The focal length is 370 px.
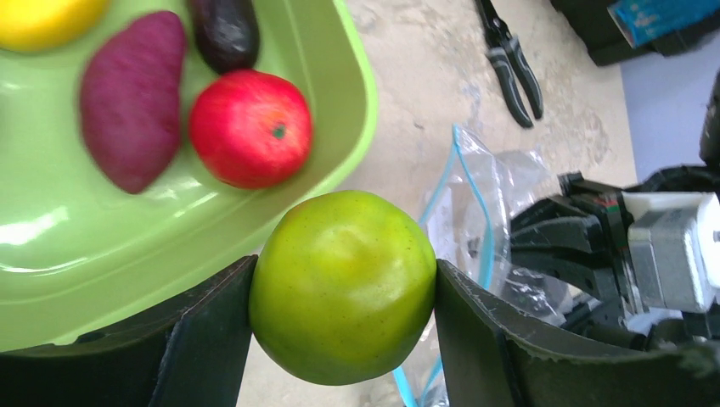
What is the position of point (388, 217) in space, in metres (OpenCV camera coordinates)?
(0.008, 0.004, 0.131)

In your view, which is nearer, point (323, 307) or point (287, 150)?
point (323, 307)

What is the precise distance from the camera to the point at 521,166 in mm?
391

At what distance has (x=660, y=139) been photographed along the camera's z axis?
0.60 metres

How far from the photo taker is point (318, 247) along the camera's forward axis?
0.12 m

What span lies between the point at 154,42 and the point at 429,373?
0.35 metres

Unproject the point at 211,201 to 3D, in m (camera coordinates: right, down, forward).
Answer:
(-0.106, -0.003, 0.254)

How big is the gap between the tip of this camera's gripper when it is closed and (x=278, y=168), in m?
0.10

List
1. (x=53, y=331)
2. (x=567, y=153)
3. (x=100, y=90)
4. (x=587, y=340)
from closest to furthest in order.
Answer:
(x=587, y=340) → (x=53, y=331) → (x=100, y=90) → (x=567, y=153)

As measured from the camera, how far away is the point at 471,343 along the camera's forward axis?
95 mm

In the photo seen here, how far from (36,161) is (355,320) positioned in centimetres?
22.4

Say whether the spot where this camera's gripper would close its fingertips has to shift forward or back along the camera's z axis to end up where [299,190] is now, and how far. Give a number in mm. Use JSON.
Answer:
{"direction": "forward", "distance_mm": 77}

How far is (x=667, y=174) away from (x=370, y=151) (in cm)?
22.1

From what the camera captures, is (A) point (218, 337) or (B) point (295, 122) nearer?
(A) point (218, 337)

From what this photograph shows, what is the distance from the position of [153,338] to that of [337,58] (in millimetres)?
219

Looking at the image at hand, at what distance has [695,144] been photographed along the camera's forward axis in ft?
1.86

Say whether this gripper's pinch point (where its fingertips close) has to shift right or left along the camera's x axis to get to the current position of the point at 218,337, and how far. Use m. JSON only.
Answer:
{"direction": "left", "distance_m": 0.034}

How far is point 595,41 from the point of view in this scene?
50.0cm

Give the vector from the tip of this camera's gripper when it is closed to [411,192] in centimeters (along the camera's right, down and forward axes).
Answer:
(5.2, -3.7, 20.5)

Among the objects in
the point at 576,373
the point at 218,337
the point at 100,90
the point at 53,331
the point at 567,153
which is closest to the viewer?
the point at 576,373

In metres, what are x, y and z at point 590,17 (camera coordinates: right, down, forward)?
(0.291, -0.242, 0.467)

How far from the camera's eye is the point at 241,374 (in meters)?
0.12

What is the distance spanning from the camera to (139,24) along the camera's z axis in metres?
0.21

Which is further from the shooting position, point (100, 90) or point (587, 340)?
point (100, 90)

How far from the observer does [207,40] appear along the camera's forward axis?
0.23m

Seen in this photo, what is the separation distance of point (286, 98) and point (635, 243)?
20.3 centimetres

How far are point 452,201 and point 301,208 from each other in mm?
269
